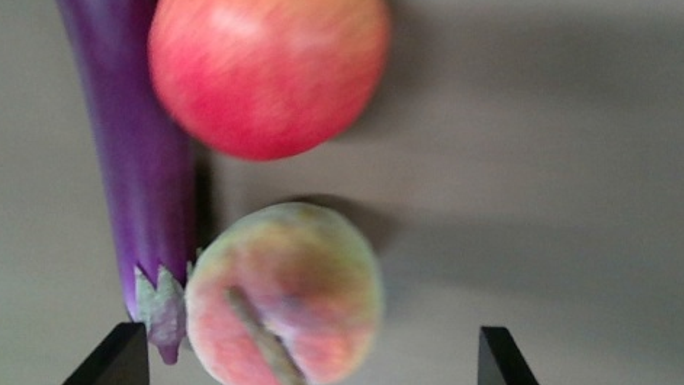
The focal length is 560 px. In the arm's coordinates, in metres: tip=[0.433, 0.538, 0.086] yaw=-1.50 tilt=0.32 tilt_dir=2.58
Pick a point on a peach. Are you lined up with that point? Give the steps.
Peach: at (285, 291)
Where the gripper would land: (347, 255)
Gap right in the picture: about -0.019 m
Gap up in the picture: about -0.007 m
Picture right, in the arm's axes = (cos(yaw), sin(yaw)) = (cos(-1.50), sin(-1.50)) = (0.071, -0.997)
Picture up, in the arm's axes = (-sin(yaw), cos(yaw)) = (0.997, 0.071)
Move = gap right * picture right + gap up * picture up = -0.019 * (0.071, -0.997) + (-0.007) * (0.997, 0.071) = (-0.008, 0.018) m
Target = tip + move = (0.433, 0.538) + (-0.008, 0.018) = (0.425, 0.556) m
Length of the move = sqrt((-0.008)^2 + 0.018^2) = 0.01970 m
Lined up (within 0.02 m)? 0.01970 < 0.02, so yes
